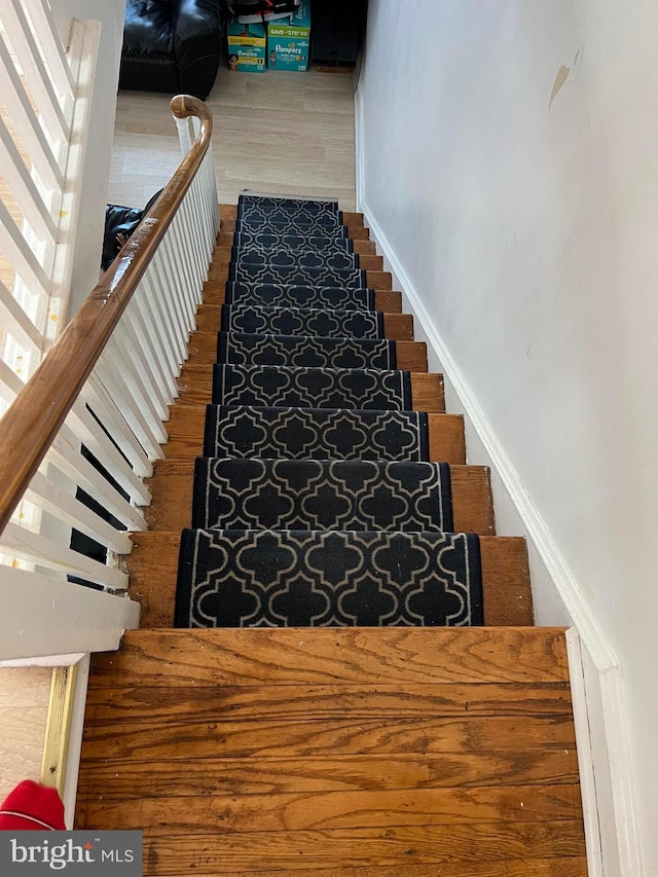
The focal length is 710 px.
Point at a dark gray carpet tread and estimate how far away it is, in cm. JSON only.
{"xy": [328, 579], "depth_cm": 154.1}
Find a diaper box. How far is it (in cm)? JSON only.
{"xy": [247, 46], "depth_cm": 465.9}
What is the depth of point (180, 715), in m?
1.233
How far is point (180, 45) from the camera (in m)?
4.059
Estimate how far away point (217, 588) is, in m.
1.514
